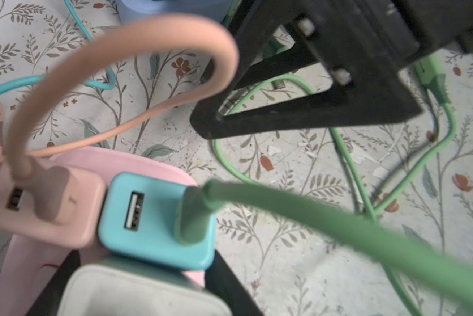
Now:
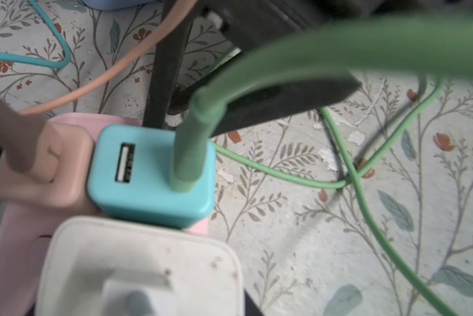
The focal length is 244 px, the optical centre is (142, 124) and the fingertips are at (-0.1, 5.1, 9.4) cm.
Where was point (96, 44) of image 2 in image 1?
[137, 69]
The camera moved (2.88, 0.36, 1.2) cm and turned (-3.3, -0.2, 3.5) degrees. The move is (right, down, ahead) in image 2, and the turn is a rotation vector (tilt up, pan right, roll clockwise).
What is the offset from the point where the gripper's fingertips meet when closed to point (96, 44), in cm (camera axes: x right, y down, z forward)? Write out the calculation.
In image 1: (137, 69)
Lens distortion: small
Without the rotation = (137, 69) rotated by (3.3, 0.2, -3.5) degrees = (134, 54)
Shift in x = 134 − 96 = 38 px
Pixels from centre = 134 − 142 = -8 px
Depth = (focal length × move right − pixels from centre × move ahead) ÷ shift = (244 × 2.88 − (-8) × 1.2) ÷ 38 = (702.72 − (-9.6)) ÷ 38 = 712.32 ÷ 38 = 18.7 cm
Right of the camera ≈ -3.5 cm
Down from the camera ≈ -5.7 cm
From the fingertips = (right, down, depth) − fingertips = (-3.5, -5.7, 18.7) − (-0.1, 5.1, 9.4) = (-3.4, -10.8, 9.3) cm
Between the fingers? no
